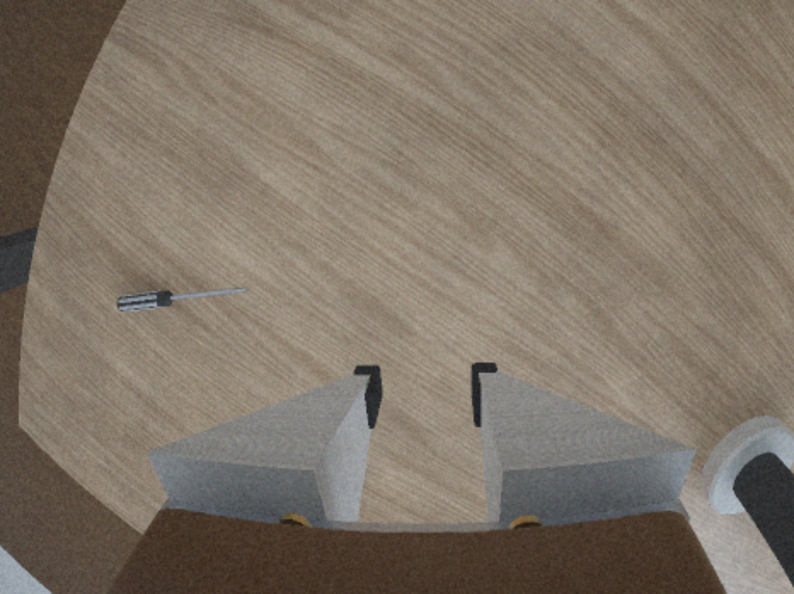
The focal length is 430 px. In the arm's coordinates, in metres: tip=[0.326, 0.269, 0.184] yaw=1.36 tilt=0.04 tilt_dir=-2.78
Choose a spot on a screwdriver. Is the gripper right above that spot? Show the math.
Screwdriver: at (164, 298)
Where the gripper would land: (440, 269)
Error right in the image ≈ -0.177 m
Error up in the image ≈ -0.009 m
Image right, in the arm's axes = (cos(yaw), sin(yaw)) = (cos(1.36), sin(1.36)) = (0.209, 0.978)
Image up, in the arm's axes = (-sin(yaw), cos(yaw)) = (-0.978, 0.209)
Move = error right · image right + error up · image up = -0.177 · (0.209, 0.978) + (-0.009) · (-0.978, 0.209) = (-0.028, -0.175) m
Goal = tip + move = (0.326, 0.269) + (-0.028, -0.175) = (0.298, 0.094) m
Distance to move = √((-0.028)² + (-0.175)²) = 0.177 m
Lined up (within 0.02 m)? 0.177 ≥ 0.02, so no
